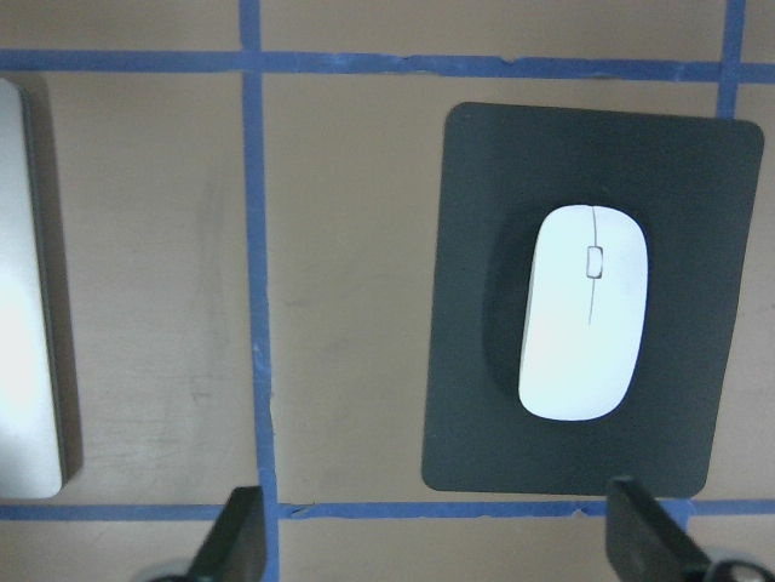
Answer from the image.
Query: Across and up/down, how far is the mouse from where the TCP is pointing? Round it.
Result: right by 3 in, up by 1 in
